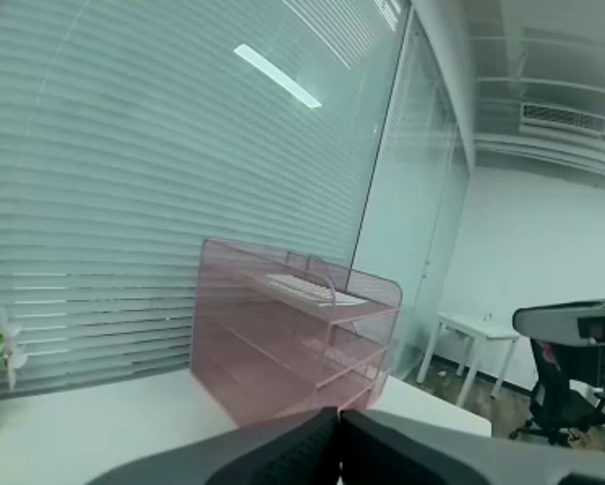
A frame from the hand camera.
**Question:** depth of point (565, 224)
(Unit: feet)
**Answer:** 7.0

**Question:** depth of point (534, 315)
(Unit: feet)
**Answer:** 0.5

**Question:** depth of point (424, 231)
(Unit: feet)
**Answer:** 5.5

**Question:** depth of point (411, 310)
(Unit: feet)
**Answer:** 5.9

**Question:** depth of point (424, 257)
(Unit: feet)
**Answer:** 5.9

